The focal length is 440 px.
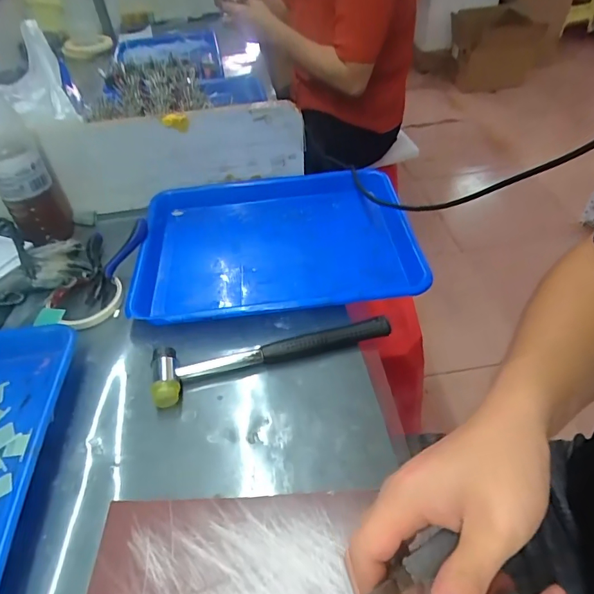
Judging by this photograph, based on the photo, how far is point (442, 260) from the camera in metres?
1.463

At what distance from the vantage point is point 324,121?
988 millimetres

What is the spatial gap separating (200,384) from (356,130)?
80.9 centimetres

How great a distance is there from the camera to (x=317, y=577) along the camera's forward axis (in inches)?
12.50

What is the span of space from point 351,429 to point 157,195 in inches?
16.20

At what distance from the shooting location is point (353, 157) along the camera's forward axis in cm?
102.0

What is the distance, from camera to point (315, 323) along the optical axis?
48.4cm

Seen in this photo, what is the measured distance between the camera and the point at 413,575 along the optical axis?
0.763 feet

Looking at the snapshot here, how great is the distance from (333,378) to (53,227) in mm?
425

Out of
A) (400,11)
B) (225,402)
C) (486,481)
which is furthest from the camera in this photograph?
(400,11)

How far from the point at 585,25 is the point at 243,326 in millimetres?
2429

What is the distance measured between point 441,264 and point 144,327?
117.9cm

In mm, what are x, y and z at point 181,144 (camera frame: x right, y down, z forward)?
(-153, -202, 586)

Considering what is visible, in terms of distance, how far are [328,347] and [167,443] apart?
0.177m

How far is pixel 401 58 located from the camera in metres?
0.884

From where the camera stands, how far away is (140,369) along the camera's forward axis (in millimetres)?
453

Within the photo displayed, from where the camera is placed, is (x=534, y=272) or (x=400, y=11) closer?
(x=400, y=11)

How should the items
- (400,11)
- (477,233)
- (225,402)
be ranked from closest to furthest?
(225,402) → (400,11) → (477,233)

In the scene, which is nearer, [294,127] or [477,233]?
[294,127]

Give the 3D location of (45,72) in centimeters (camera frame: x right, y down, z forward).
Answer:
(-36.0, -32.0, 63.2)

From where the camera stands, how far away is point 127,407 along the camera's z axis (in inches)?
16.70

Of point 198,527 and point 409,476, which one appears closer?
point 409,476

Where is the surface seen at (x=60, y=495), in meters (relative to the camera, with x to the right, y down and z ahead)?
(-0.192, 0.161, 0.359)
